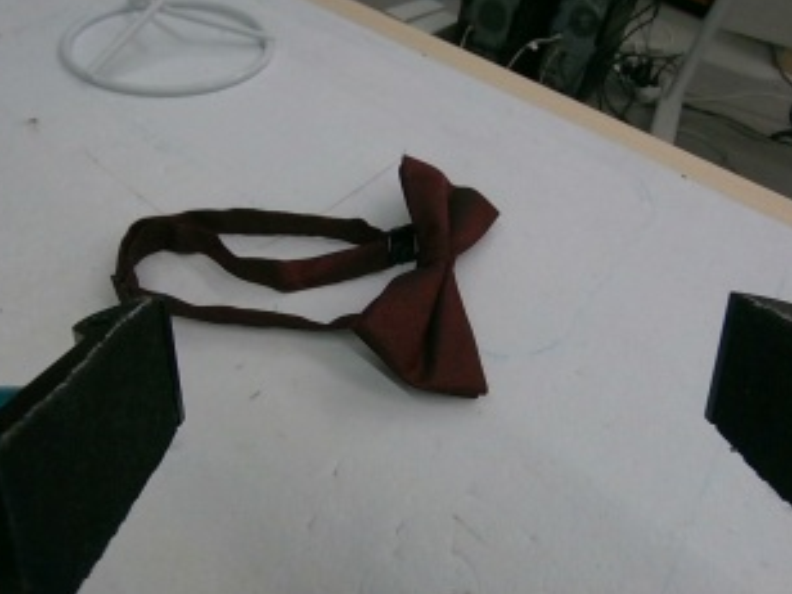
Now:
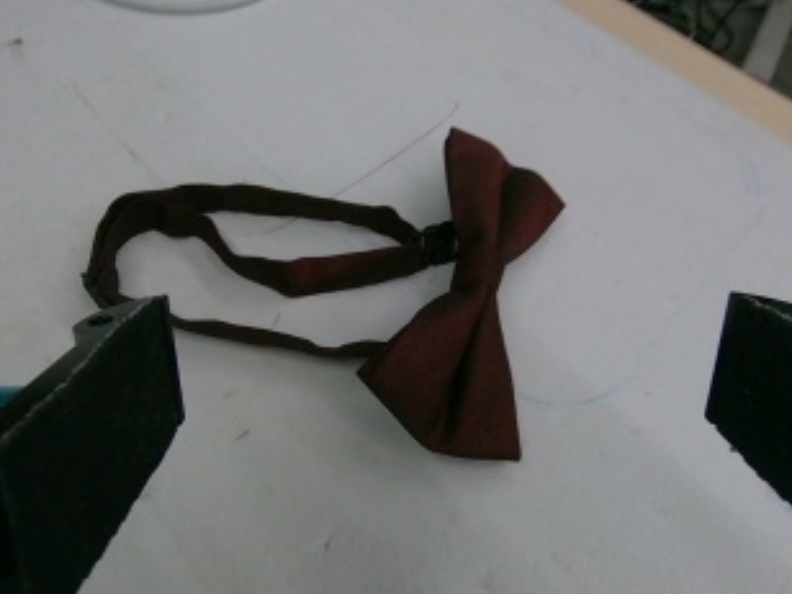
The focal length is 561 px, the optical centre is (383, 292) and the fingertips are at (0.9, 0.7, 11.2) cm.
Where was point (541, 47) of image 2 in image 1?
[467, 108]
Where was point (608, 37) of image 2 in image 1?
[518, 99]
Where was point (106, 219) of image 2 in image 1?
[127, 238]
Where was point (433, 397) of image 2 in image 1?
[412, 341]
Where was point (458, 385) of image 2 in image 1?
[430, 335]
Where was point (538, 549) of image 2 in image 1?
[511, 460]
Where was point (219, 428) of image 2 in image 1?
[234, 391]
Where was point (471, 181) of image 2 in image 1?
[424, 191]
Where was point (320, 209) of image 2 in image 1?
[302, 226]
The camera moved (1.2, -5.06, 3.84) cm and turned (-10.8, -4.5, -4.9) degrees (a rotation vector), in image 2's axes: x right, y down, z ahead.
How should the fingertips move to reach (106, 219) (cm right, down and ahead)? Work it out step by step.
Same point in image 1: (127, 238)
Lens distortion: small
Corrected for the turn = (127, 238) rotated by (10.8, 4.5, 4.9) degrees = (180, 111)
Disparity in y = 111 - 219 = -108 px
Pixels from centre = 111 - 292 = -181 px
Depth = (focal length * move down - pixels from centre * move ahead) / disparity = (561 * (-5.06) - (-181) * 3.84) / (-108) = (-2838.66 - (-695.04)) / (-108) = -2143.62 / (-108) = 19.8 cm
Right of the camera = (x - centre x) * depth / focal length = (106 - 383) * 19.8 / 561 = -9.8 cm
Down from the camera = (y - centre y) * depth / focal length = (219 - 292) * 19.8 / 561 = -2.6 cm
Offset = (right, down, depth) - fingertips = (-9.8, -2.6, 19.8) - (0.9, 0.7, 11.2) = (-10.7, -3.3, 8.6) cm
Between the fingers? no
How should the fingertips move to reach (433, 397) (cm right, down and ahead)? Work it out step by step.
Same point in image 1: (412, 341)
Lens distortion: small
Corrected for the turn = (412, 341) rotated by (10.8, 4.5, 4.9) degrees = (457, 239)
Disparity in y = 239 - 397 = -158 px
Pixels from centre = 239 - 292 = -53 px
Depth = (focal length * move down - pixels from centre * move ahead) / disparity = (561 * (-5.06) - (-53) * 3.84) / (-158) = (-2838.66 - (-203.52)) / (-158) = -2635.14 / (-158) = 16.7 cm
Right of the camera = (x - centre x) * depth / focal length = (433 - 383) * 16.7 / 561 = 1.5 cm
Down from the camera = (y - centre y) * depth / focal length = (397 - 292) * 16.7 / 561 = 3.1 cm
Offset = (right, down, depth) - fingertips = (1.5, 3.1, 16.7) - (0.9, 0.7, 11.2) = (0.6, 2.4, 5.5) cm
Between the fingers? no
